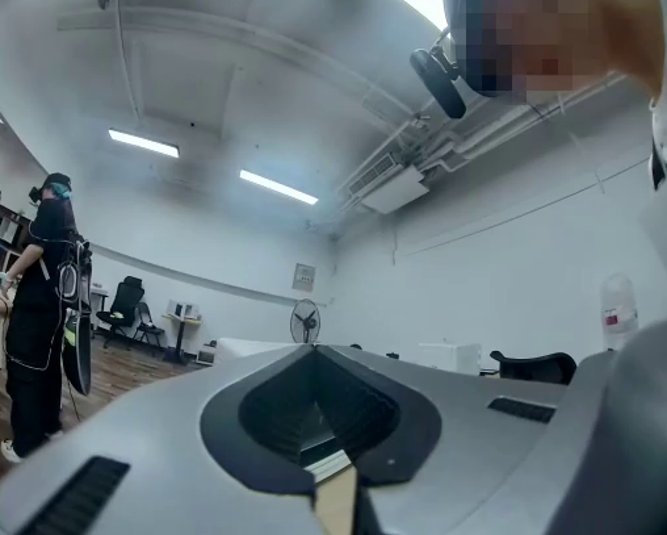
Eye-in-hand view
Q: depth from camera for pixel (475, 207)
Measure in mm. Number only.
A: 2059
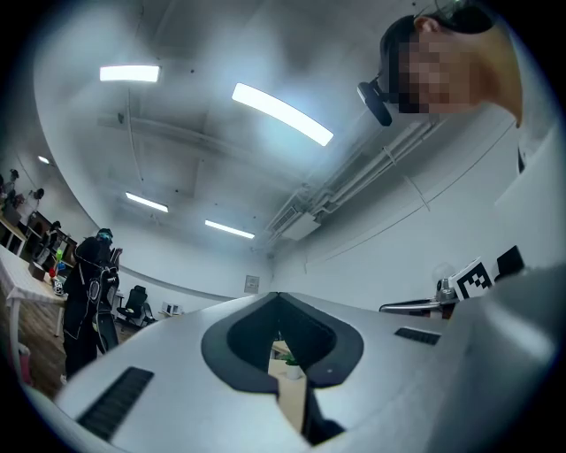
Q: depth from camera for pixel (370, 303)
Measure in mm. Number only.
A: 1628
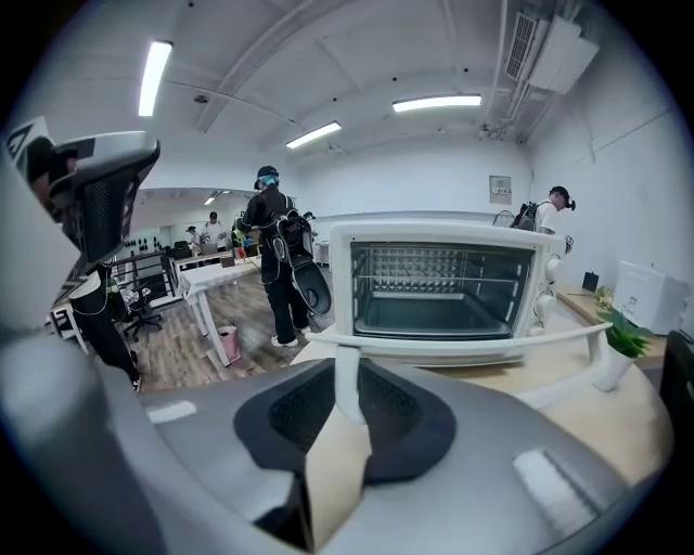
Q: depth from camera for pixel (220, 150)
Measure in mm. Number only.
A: 2445
